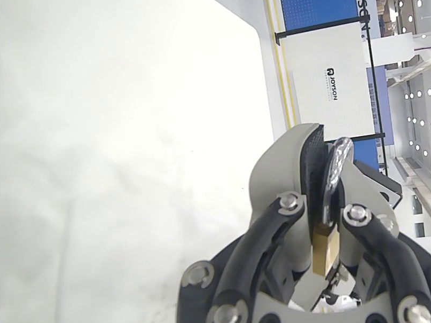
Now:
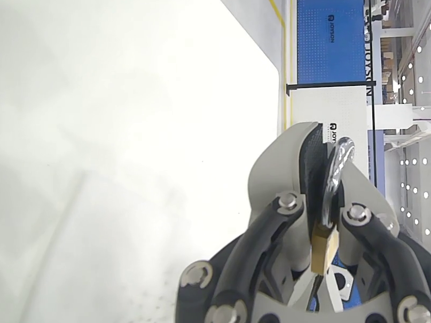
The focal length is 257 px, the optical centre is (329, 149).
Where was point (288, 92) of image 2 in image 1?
[278, 41]
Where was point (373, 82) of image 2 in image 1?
[367, 16]
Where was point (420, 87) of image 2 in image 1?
[419, 12]
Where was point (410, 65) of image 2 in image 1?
out of view
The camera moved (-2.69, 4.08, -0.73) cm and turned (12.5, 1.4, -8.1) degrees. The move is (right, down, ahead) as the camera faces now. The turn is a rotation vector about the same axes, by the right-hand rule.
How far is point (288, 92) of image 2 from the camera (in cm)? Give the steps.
Same point in image 1: (278, 41)
Lens distortion: small
Without the rotation = (278, 41) rotated by (-12.5, -1.4, 8.1) degrees = (286, 96)
Parallax in y = 96 - 92 = 4 px, too small to triangulate
Estimated depth: about 355.0 cm
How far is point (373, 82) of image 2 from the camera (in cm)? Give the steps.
Same point in image 1: (367, 16)
Lens distortion: small
Without the rotation = (367, 16) rotated by (-12.5, -1.4, 8.1) degrees = (371, 86)
Parallax in y = 86 - 82 = 4 px, too small to triangulate
Estimated depth: about 330.4 cm
